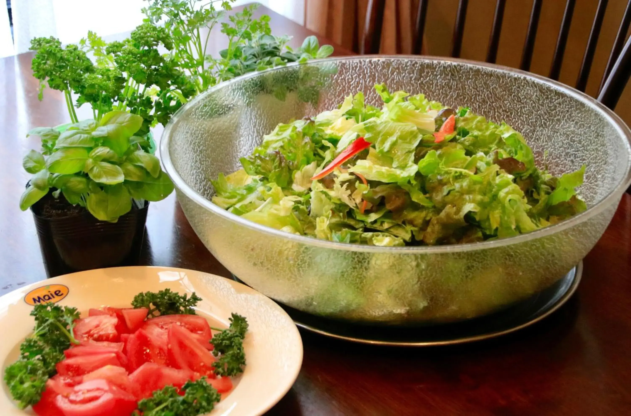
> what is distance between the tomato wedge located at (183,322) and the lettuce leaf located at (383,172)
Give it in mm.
188
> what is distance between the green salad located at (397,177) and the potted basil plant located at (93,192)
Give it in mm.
232
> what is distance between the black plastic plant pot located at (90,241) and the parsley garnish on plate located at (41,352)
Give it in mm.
121
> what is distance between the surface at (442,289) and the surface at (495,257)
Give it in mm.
43
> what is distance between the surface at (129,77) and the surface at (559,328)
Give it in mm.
399
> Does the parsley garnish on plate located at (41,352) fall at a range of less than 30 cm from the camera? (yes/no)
no
